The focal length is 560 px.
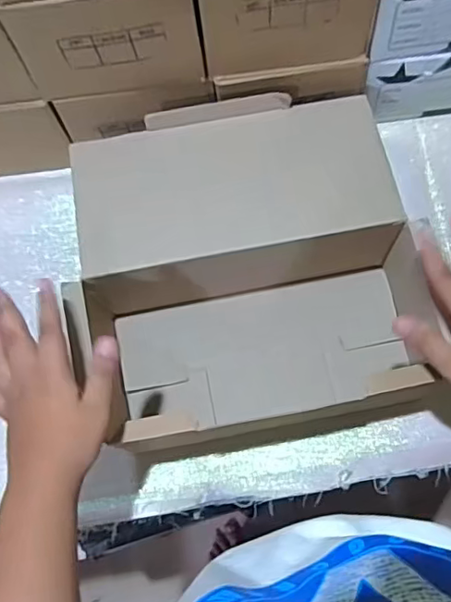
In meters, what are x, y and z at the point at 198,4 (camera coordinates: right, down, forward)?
(-0.017, -0.214, 0.457)

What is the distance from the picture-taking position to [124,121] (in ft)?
1.87

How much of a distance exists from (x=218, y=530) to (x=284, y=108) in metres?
0.94

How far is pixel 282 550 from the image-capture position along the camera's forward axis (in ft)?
1.08

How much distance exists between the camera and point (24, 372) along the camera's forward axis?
15.91 inches

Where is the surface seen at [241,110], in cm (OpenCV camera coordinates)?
(1.8, -16.5, 53.4)

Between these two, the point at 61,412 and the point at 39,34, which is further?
the point at 39,34

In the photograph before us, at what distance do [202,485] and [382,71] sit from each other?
1.356 feet

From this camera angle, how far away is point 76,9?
0.45m

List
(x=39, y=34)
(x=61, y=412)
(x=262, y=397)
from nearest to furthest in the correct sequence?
1. (x=61, y=412)
2. (x=39, y=34)
3. (x=262, y=397)

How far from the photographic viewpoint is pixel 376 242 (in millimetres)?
552

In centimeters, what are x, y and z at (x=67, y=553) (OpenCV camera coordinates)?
(-10.2, 16.6, 35.8)

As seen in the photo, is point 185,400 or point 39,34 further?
point 185,400

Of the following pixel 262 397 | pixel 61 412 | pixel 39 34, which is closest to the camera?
pixel 61 412

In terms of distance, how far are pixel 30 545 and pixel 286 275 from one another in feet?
1.08

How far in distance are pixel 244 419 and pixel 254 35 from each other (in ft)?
1.05

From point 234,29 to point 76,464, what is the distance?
35.1cm

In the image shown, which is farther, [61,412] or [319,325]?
[319,325]

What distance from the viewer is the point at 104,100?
0.54 metres

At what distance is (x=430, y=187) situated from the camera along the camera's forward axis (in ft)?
1.94

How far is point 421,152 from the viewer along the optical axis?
1.970ft

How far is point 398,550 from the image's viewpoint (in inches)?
11.17

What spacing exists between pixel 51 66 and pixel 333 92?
0.25m
